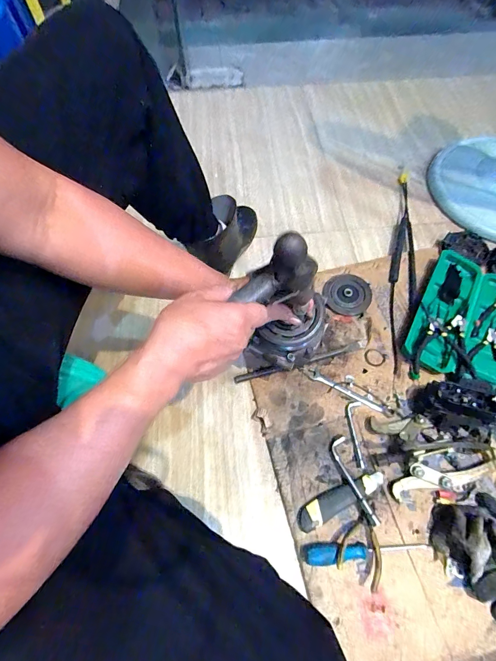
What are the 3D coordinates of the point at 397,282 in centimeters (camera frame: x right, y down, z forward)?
(34.9, -11.1, 79.6)

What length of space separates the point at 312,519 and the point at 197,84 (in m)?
1.353

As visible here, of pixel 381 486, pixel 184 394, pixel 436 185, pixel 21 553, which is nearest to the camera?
pixel 21 553

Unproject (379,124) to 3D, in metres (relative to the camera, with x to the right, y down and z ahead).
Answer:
(0.434, -0.679, 1.125)

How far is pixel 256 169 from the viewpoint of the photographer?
1.014 meters

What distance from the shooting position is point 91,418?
0.826ft

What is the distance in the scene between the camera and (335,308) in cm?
76.6

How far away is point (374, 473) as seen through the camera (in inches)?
23.49

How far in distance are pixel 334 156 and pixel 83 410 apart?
105.9 cm

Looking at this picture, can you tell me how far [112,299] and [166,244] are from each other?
41.7 cm

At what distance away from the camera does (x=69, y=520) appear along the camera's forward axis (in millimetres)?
231

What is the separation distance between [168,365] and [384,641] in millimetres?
535

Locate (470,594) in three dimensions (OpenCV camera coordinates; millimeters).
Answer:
(336, 400, 517)

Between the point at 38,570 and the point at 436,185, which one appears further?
the point at 436,185

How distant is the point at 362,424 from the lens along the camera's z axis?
0.640 meters

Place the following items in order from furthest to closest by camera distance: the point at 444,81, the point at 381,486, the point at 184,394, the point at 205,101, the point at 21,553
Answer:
the point at 444,81 → the point at 205,101 → the point at 184,394 → the point at 381,486 → the point at 21,553

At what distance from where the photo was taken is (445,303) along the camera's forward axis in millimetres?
762

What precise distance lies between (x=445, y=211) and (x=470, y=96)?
2.255ft

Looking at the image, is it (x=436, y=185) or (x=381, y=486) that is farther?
(x=436, y=185)

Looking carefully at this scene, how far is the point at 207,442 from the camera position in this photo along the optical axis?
635mm

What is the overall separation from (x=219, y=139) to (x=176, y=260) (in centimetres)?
80.6

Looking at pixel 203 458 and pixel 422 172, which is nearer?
pixel 203 458

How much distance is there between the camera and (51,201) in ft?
1.019
